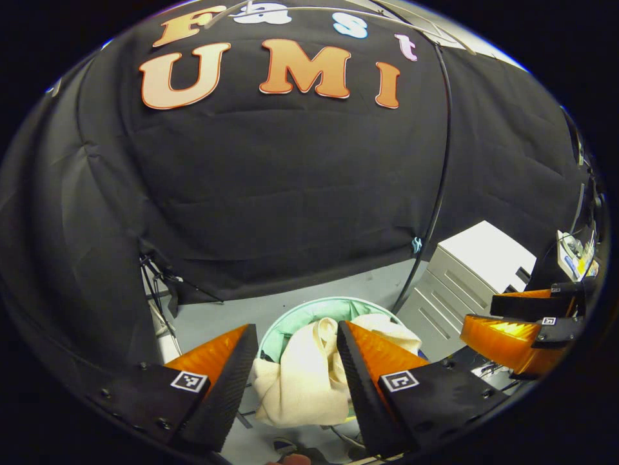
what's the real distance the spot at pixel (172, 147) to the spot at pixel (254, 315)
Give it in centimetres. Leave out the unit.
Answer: 91.6
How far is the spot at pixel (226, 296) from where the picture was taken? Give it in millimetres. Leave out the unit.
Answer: 972
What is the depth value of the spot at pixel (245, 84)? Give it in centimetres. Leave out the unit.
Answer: 47.4
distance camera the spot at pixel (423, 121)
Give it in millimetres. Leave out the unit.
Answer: 728
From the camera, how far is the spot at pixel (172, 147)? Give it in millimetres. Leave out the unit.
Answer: 512
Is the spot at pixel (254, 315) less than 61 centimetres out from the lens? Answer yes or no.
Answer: no
